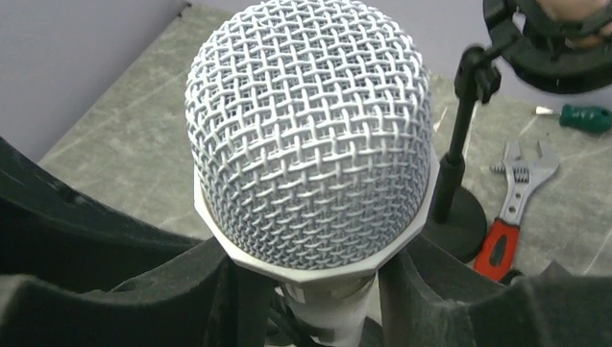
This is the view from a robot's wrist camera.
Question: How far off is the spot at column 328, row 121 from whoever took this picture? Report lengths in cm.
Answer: 6.5 cm

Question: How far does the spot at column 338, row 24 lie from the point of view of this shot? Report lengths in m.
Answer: 0.074 m

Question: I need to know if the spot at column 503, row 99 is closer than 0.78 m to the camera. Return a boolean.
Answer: true

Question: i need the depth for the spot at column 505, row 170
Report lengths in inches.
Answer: 19.8 in

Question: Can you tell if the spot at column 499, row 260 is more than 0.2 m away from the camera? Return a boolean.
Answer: true

